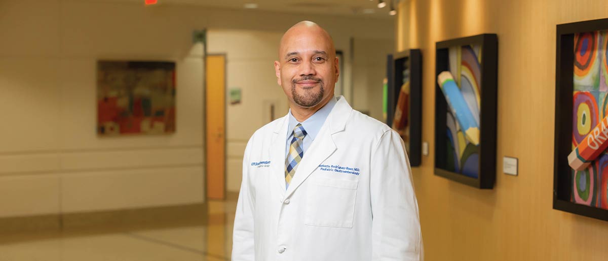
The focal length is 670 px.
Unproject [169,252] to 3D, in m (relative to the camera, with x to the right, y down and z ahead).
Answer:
(-1.48, 1.33, 7.32)

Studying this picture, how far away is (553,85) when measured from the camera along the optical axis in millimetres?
3576

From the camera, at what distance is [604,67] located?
3104 millimetres

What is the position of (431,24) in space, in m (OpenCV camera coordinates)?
(1.05, -0.87, 5.51)

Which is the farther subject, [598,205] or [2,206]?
[2,206]

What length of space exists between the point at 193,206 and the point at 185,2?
287 centimetres

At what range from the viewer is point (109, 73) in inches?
352

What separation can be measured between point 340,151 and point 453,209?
3.08 meters

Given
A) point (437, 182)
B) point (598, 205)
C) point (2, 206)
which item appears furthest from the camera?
point (2, 206)

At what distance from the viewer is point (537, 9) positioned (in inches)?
147

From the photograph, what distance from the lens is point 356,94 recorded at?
11.1 m

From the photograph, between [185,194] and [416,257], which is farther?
[185,194]

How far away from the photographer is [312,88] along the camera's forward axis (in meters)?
2.20

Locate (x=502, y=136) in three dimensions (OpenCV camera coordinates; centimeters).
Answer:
(125, 4, 420)

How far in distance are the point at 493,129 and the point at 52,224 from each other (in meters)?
6.47

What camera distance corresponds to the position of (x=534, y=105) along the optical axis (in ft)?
12.4

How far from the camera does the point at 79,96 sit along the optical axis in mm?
8836

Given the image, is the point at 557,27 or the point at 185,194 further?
the point at 185,194

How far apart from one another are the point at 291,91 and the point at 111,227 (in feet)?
23.5

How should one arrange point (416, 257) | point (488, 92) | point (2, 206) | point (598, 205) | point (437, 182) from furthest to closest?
point (2, 206) → point (437, 182) → point (488, 92) → point (598, 205) → point (416, 257)

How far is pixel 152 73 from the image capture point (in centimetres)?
920

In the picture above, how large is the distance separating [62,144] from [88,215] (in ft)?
3.32

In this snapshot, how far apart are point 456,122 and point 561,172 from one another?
4.94 feet
